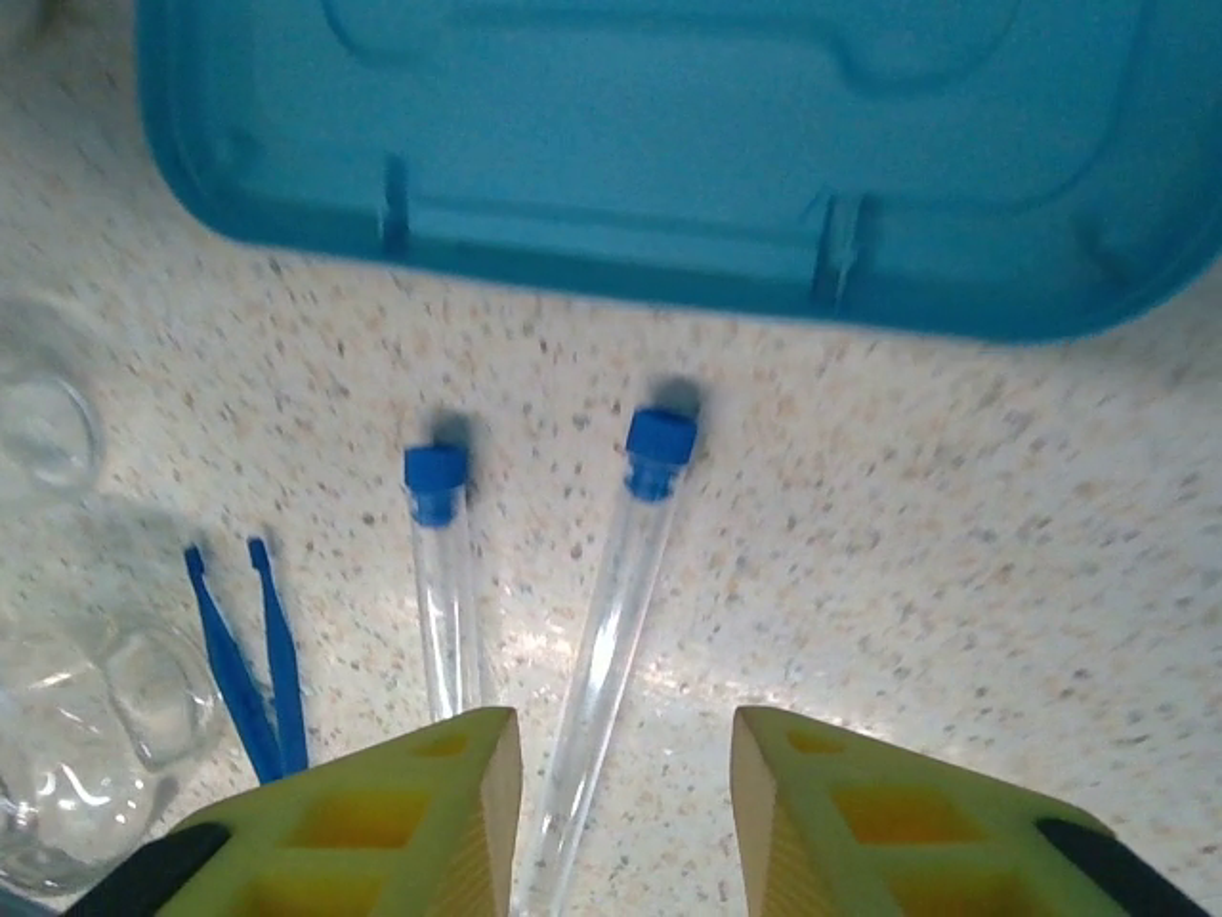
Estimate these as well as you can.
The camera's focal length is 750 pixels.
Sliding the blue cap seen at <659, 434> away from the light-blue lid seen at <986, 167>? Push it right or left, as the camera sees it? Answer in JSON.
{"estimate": "left"}
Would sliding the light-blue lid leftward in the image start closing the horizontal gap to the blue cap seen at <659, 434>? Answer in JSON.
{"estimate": "yes"}
